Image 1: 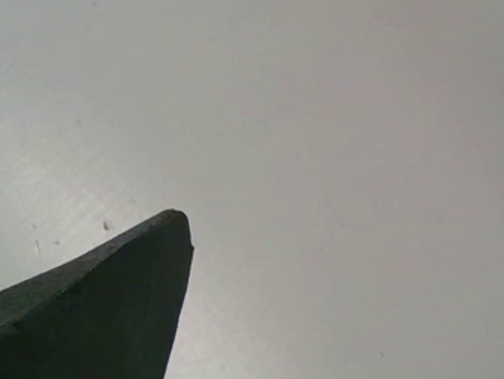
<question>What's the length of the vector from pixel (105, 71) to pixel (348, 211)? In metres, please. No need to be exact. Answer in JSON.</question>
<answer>{"value_m": 0.15}</answer>
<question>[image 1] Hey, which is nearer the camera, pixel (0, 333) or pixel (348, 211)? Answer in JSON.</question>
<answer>{"value": "pixel (0, 333)"}</answer>
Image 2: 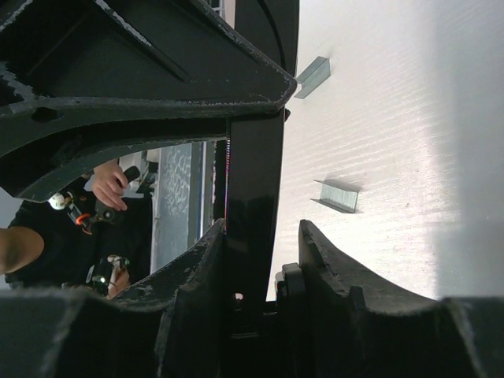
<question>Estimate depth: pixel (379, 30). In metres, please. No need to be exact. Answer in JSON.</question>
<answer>{"value_m": 0.17}</answer>
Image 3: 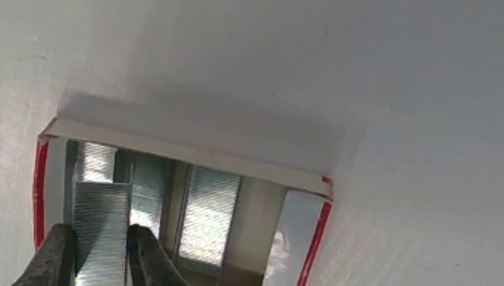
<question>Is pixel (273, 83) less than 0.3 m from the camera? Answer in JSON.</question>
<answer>{"value": true}</answer>
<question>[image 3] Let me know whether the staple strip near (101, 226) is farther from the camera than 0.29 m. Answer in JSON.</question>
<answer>{"value": false}</answer>
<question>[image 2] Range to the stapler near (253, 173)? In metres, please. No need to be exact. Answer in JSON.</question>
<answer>{"value_m": 0.12}</answer>
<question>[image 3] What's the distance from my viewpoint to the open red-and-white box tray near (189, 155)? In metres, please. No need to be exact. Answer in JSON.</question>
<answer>{"value_m": 0.15}</answer>
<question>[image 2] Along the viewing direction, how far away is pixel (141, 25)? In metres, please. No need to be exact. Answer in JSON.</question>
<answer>{"value_m": 0.11}</answer>
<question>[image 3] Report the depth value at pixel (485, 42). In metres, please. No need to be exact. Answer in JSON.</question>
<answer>{"value_m": 0.13}</answer>
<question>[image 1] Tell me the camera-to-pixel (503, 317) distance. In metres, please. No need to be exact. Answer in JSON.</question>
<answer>{"value_m": 0.29}</answer>
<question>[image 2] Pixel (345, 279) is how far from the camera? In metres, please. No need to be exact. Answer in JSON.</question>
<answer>{"value_m": 0.08}</answer>
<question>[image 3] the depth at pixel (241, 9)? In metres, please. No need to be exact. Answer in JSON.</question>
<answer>{"value_m": 0.13}</answer>
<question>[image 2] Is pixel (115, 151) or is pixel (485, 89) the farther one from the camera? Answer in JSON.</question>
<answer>{"value": "pixel (115, 151)"}</answer>
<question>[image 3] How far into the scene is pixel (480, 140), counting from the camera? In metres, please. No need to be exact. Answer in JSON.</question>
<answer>{"value_m": 0.14}</answer>
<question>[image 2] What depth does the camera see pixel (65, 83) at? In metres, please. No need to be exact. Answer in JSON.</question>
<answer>{"value_m": 0.11}</answer>
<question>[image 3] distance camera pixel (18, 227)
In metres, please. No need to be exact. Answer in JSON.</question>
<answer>{"value_m": 0.17}</answer>
